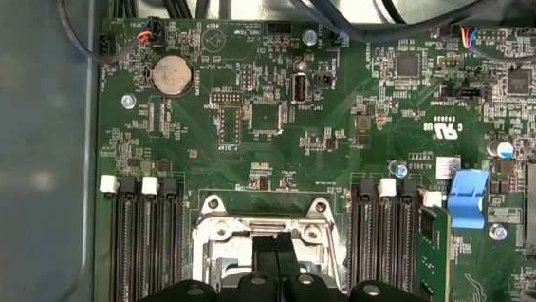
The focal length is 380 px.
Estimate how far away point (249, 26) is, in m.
0.20
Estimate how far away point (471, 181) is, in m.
0.19
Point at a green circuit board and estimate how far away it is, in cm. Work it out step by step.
Location: (251, 116)
Edges: (98, 166), (524, 172)
Size in pixels = sqrt((524 - 98)^2 + (172 - 166)^2) = 426 px
Real size ≈ 22.4 cm
Depth = focal length * real size / size in pixels = 380 * 22.4 / 426 = 20.0 cm
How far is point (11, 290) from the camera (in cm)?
13.6
